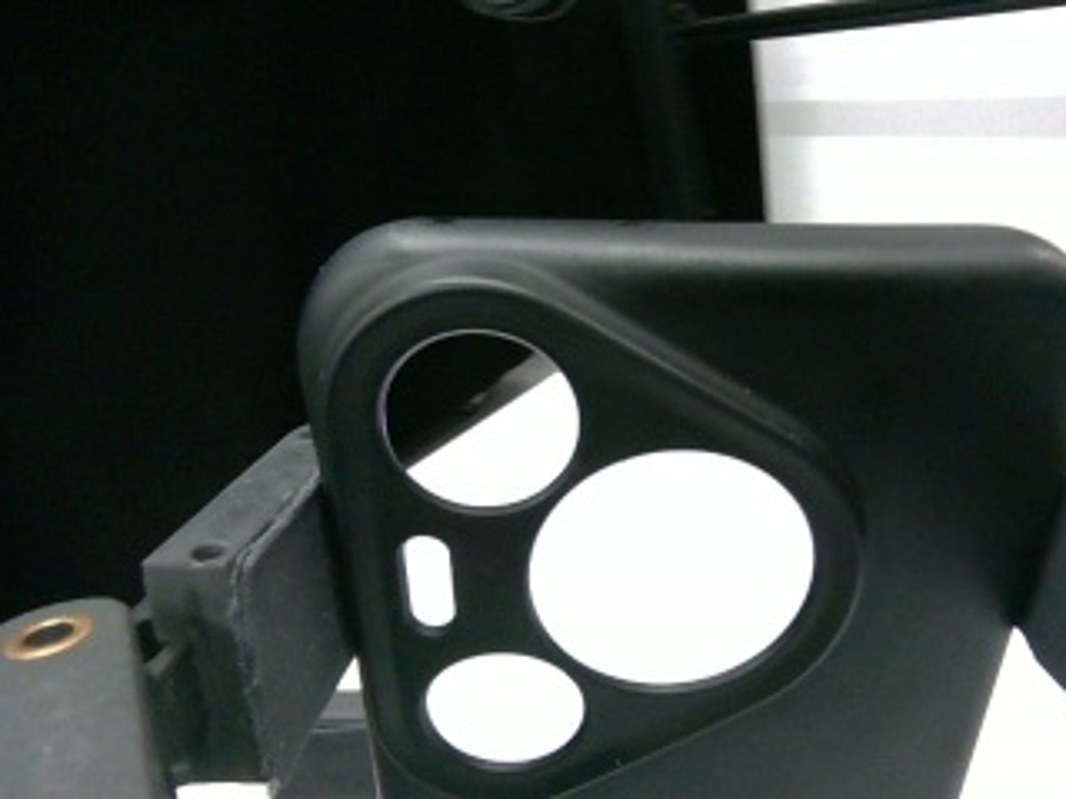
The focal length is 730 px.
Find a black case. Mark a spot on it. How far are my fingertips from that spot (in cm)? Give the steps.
Where the fingertips would meet: pixel (671, 441), depth ~ 11.2 cm
Black case: pixel (857, 357), depth ~ 7.1 cm
Forward = object depth - fingertip depth = 7.1 - 11.2 = -4.1 cm
Right of the fingertips ~ 1.5 cm
Down from the fingertips ~ -1.1 cm
Distance = sqrt(forward**2 + right**2 + down**2) = sqrt((-4.1)**2 + 1.5**2 + (-1.1)**2) = 4.5 cm
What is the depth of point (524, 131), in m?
1.393
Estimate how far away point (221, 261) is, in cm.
109.2
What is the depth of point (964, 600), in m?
0.080
